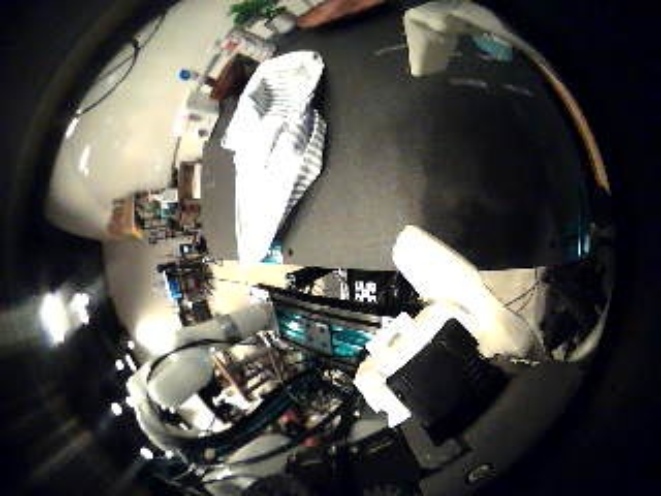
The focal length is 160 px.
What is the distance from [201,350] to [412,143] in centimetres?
56.3

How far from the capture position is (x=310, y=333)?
1.199 ft

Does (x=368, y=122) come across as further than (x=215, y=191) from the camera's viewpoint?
No

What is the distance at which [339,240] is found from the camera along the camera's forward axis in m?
0.210

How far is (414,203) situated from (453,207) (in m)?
0.042

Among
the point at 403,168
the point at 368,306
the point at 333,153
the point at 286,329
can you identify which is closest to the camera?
the point at 403,168

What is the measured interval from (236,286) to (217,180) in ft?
7.845

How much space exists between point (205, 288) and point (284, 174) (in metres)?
4.975

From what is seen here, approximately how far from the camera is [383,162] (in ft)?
0.532

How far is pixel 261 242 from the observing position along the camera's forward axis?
265 millimetres

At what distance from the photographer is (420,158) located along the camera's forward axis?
5.44 inches

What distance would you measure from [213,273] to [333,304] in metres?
4.039

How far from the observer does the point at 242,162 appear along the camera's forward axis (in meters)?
0.323

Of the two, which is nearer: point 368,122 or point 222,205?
point 368,122

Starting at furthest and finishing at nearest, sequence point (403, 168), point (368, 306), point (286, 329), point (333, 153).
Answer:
1. point (286, 329)
2. point (368, 306)
3. point (333, 153)
4. point (403, 168)

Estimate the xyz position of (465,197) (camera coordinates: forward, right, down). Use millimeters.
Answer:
(118, 137, -47)

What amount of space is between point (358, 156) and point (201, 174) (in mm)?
847

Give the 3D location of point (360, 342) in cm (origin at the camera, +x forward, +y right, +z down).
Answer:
(30.0, 7.1, 21.1)

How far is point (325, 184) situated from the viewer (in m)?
0.212

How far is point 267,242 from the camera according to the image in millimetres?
247

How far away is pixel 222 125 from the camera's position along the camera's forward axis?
43.6 centimetres

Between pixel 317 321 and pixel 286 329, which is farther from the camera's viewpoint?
pixel 286 329

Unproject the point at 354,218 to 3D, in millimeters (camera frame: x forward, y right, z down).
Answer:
(194, 34, -33)
